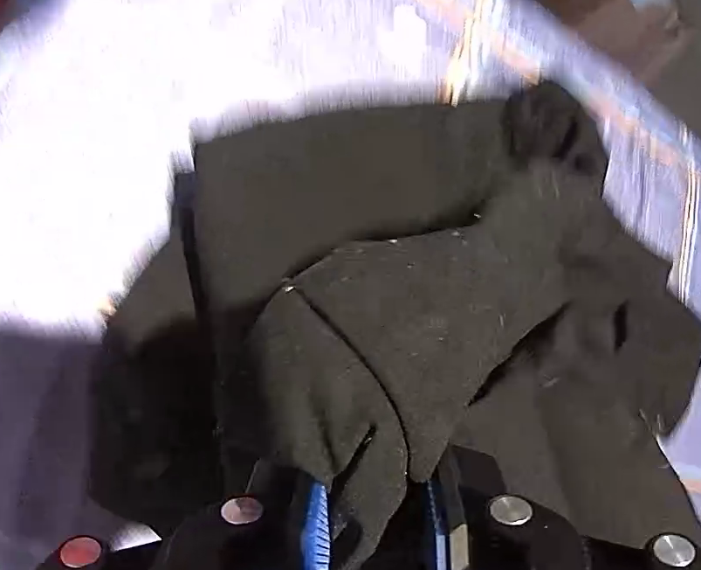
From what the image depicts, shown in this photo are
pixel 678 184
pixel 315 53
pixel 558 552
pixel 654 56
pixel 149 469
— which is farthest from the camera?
pixel 654 56

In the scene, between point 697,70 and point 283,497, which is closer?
point 283,497

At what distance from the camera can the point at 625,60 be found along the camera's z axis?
1038 millimetres

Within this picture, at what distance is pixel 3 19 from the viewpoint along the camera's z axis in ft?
0.868

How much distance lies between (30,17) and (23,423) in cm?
25.0

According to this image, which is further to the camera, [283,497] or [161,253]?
[161,253]

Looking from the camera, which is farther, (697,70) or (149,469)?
(697,70)

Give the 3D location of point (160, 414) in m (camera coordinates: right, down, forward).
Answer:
(-0.096, 0.065, 0.253)

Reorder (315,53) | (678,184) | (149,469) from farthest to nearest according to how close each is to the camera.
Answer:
(678,184)
(315,53)
(149,469)

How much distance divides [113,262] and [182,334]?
2.50 inches

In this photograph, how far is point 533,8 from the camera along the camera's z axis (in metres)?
0.437

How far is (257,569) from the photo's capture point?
0.254ft

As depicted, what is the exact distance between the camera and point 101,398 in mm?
264

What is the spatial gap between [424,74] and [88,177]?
250 mm

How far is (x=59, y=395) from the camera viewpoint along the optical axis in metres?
0.263

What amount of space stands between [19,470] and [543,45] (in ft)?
1.697

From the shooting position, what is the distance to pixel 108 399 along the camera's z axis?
261mm

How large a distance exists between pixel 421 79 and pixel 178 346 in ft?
0.849

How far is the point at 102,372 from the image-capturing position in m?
0.268

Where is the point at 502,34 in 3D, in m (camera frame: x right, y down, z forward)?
(0.129, -0.216, 0.415)

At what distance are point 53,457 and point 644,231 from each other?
51.9 cm

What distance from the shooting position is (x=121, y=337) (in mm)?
268

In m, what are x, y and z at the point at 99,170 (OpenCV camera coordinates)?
(-0.149, -0.066, 0.287)
